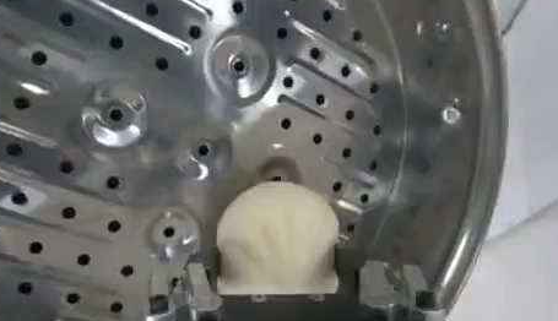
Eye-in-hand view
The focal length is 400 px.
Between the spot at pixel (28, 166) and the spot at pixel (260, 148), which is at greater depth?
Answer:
The spot at pixel (260, 148) is further.
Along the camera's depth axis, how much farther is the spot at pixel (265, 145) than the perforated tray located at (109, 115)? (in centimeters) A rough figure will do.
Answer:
The gap is 4 cm.
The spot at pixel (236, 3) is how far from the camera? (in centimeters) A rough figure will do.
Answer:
About 22 cm from the camera.
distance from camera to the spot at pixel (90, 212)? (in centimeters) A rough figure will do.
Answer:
21 cm or so.
